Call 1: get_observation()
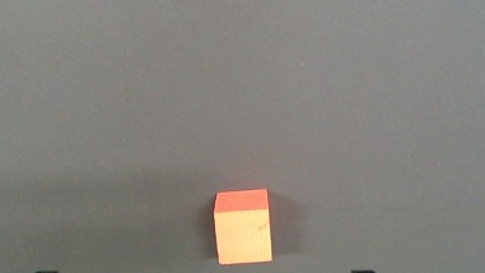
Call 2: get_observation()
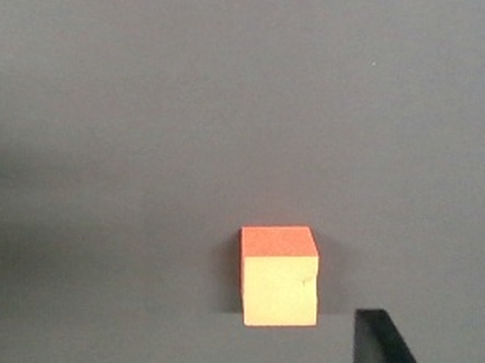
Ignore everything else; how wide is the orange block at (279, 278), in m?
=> 0.063 m
